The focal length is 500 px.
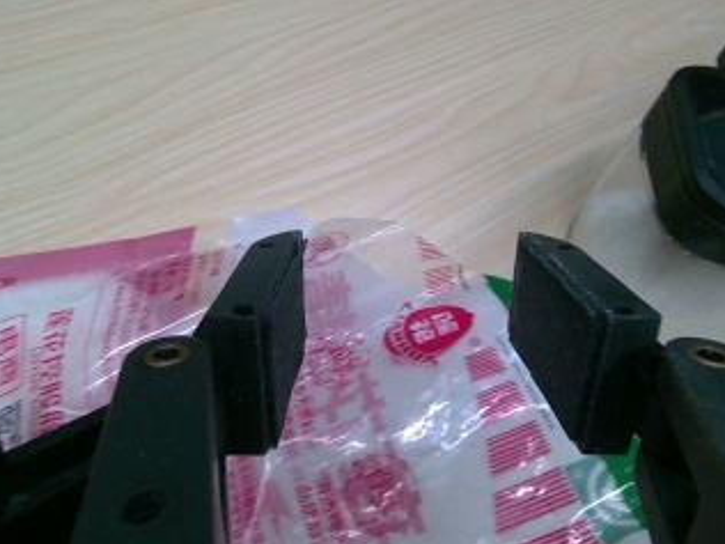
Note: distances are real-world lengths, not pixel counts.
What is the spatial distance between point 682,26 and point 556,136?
183mm

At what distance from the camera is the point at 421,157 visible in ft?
0.84

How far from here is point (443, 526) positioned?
12.7cm

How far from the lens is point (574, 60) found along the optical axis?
320mm

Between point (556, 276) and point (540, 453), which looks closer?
point (556, 276)

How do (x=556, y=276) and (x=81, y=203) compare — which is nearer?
(x=556, y=276)

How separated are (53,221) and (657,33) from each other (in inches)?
15.67

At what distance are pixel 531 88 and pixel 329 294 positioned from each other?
21.0cm

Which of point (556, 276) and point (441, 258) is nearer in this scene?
point (556, 276)

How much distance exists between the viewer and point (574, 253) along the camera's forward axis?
0.317 ft

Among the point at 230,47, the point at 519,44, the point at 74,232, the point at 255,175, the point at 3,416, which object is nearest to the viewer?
the point at 3,416

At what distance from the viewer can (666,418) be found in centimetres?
7.0

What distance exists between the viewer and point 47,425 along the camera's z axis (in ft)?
0.47

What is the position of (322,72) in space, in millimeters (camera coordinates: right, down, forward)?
(-23, -115, 287)

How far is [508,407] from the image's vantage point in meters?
0.14

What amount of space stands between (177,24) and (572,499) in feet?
1.03

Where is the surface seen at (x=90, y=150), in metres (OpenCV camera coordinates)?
(-0.129, -0.058, 0.239)

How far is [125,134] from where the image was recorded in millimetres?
246

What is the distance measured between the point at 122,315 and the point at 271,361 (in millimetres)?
98

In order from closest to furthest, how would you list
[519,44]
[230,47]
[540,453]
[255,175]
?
[540,453] < [255,175] < [230,47] < [519,44]

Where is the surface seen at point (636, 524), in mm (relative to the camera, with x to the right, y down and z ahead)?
(67, 61, 118)

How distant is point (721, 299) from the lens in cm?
17.1

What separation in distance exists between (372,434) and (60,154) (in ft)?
0.65
